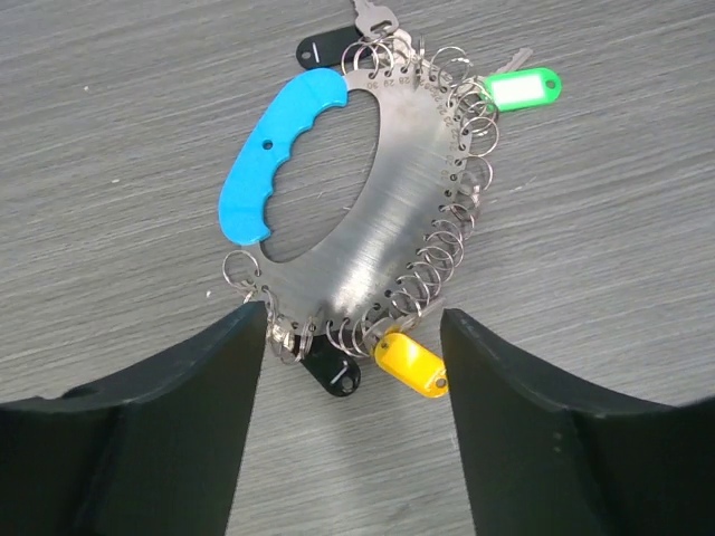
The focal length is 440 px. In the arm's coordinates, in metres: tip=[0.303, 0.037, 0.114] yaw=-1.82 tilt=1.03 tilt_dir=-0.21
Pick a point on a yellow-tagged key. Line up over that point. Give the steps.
Yellow-tagged key: at (400, 356)
Where the gripper would land: (367, 326)
Error right in the picture ≈ 0.018 m
Error up in the picture ≈ -0.016 m
Picture right, in the arm's axes = (cos(yaw), sin(yaw)) = (cos(-1.82), sin(-1.82)) = (-0.247, -0.969)
Picture up, in the arm's axes = (-sin(yaw), cos(yaw)) = (0.969, -0.247)
Move = error right * picture right + error up * picture up = 0.018 * (-0.247, -0.969) + (-0.016) * (0.969, -0.247) = (-0.020, -0.013) m
Goal = tip + move = (0.303, 0.037) + (-0.020, -0.013) = (0.283, 0.024) m
Distance to move = sqrt((-0.020)^2 + (-0.013)^2) = 0.024 m
Lined up to begin with (within 0.02 m)? 0.024 >= 0.02, so no
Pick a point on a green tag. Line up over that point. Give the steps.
Green tag: at (527, 88)
Where the gripper would land: (367, 326)
Error right in the picture ≈ 0.094 m
Error up in the picture ≈ 0.137 m
Picture right, in the arm's axes = (cos(yaw), sin(yaw)) = (cos(-1.82), sin(-1.82)) = (-0.247, -0.969)
Picture up, in the arm's axes = (-sin(yaw), cos(yaw)) = (0.969, -0.247)
Move = error right * picture right + error up * picture up = 0.094 * (-0.247, -0.969) + 0.137 * (0.969, -0.247) = (0.110, -0.125) m
Goal = tip + move = (0.303, 0.037) + (0.110, -0.125) = (0.413, -0.088) m
Distance to move = sqrt(0.110^2 + (-0.125)^2) = 0.167 m
Lined up to begin with (within 0.02 m)? 0.167 >= 0.02, so no
